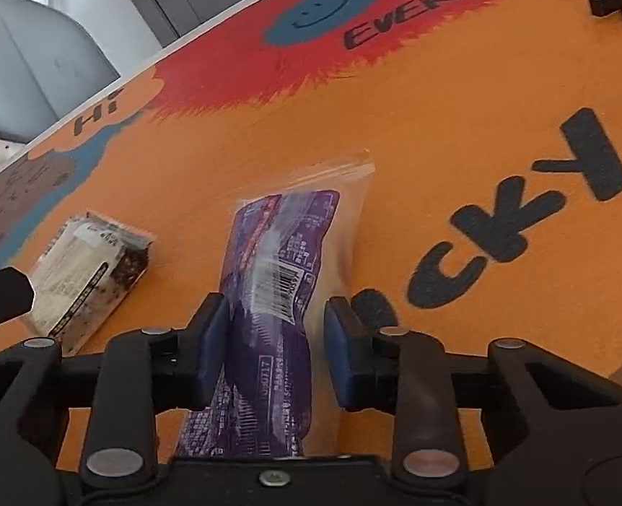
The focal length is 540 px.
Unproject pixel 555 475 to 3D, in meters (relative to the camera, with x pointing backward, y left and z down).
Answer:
(-0.056, -0.029, 0.027)

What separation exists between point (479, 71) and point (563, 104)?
0.175 ft

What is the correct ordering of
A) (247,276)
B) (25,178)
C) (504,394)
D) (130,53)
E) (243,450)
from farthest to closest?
(130,53), (25,178), (247,276), (243,450), (504,394)

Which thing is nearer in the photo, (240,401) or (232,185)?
(240,401)

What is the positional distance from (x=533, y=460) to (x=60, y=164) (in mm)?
427

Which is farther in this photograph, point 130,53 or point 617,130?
point 130,53

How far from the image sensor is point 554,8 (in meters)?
0.25

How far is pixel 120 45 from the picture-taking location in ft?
5.68

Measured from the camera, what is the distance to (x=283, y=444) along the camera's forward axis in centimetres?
11.2

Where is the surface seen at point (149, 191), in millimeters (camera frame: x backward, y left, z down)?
(-307, 95, -35)

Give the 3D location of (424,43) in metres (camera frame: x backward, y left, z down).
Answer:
(-0.280, -0.065, -0.115)

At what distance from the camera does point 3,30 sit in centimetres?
79.3

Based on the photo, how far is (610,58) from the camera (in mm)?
207

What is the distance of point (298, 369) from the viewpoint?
12.2cm

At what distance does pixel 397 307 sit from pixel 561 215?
0.07m

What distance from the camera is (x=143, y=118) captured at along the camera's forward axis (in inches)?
15.27

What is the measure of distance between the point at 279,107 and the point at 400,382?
24.4 centimetres

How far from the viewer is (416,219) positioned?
203 mm

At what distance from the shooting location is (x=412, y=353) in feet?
0.31

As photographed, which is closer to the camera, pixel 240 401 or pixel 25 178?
pixel 240 401

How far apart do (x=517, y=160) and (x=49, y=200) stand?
32.3cm

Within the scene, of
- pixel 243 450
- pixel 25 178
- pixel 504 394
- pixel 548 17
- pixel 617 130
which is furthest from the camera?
pixel 25 178

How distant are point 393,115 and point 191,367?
18.6 centimetres
